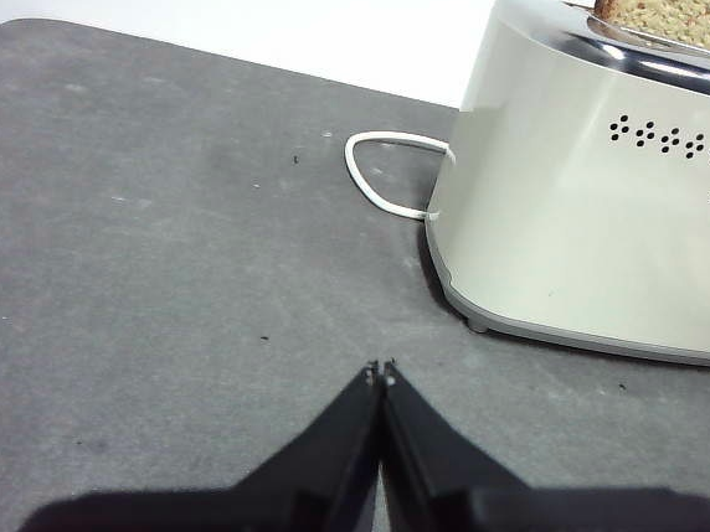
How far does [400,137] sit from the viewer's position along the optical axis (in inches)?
23.96

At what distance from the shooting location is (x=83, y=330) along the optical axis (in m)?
0.296

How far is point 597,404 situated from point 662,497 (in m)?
0.301

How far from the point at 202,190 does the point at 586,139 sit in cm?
28.3

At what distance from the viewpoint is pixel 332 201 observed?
1.535 feet

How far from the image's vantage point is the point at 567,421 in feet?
1.020

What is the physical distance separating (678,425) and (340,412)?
0.990 ft

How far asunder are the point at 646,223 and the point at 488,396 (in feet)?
0.416

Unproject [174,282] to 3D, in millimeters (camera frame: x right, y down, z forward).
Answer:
(-107, 10, 342)

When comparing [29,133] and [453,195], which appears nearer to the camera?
[453,195]

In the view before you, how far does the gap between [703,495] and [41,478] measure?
312mm

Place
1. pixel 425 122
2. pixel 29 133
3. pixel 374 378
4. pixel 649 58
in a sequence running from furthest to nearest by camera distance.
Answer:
pixel 425 122 > pixel 29 133 > pixel 649 58 > pixel 374 378

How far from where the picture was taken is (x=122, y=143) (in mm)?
475

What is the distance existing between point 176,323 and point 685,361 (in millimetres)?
318

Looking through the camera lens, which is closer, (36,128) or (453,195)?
(453,195)

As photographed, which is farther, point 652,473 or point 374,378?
point 652,473

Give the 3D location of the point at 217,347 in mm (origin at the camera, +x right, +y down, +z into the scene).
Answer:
(-73, 44, 305)

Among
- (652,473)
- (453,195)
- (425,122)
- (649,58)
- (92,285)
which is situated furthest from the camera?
(425,122)

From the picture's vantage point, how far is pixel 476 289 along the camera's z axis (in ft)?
1.119

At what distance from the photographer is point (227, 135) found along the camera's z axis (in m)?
0.534

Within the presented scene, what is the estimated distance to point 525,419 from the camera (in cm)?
30.6

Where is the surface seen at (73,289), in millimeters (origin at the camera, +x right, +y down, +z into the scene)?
(-155, 13, 319)

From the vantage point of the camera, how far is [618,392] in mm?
340
